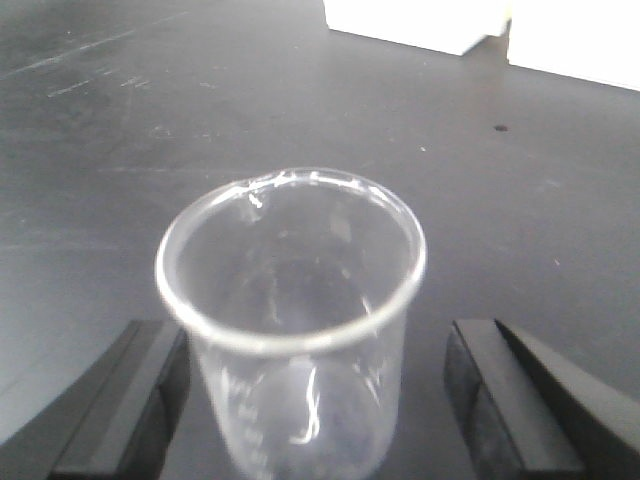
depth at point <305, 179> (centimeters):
15.3
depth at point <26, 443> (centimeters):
6.8
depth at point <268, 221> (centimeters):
14.9
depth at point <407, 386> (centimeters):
16.7
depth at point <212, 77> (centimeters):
37.8
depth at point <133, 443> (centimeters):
7.3
